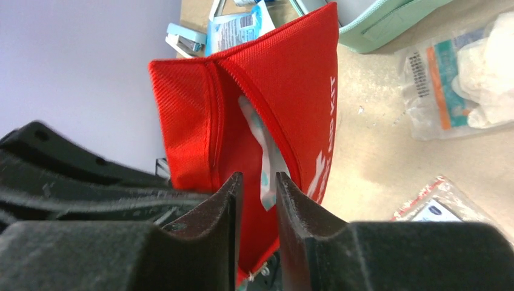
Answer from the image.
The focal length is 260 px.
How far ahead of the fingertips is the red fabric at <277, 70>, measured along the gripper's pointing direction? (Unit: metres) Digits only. 0.029
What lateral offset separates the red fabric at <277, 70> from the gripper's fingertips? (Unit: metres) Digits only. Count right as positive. 0.009
